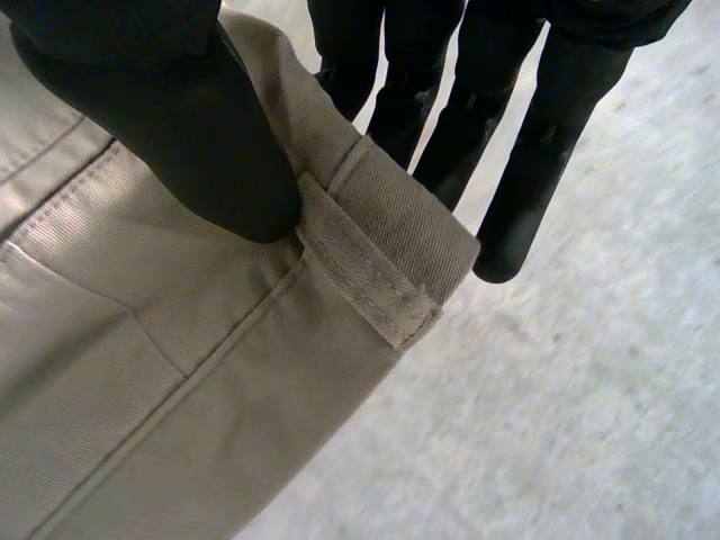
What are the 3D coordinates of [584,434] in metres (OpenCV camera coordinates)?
(0.334, 0.246, 0.642)

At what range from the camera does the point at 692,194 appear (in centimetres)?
65.4

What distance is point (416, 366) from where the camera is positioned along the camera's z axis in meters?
0.695

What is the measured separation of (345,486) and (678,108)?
77.4 cm

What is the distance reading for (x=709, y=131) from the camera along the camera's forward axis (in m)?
0.660

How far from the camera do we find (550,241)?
2.250 feet

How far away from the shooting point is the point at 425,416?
0.683 metres

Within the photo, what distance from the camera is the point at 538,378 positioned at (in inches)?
26.13

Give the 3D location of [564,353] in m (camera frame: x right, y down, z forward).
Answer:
(0.313, 0.131, 0.663)

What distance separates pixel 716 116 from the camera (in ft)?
2.173

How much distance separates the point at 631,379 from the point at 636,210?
0.251m

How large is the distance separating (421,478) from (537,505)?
0.169m

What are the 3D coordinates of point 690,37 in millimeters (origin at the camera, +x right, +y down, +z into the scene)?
(518, -355, 682)

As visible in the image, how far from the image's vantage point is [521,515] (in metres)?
0.640

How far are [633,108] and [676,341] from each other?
35.9 centimetres

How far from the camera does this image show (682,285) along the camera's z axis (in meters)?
0.644

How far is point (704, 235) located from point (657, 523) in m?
0.415

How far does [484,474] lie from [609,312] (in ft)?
1.002
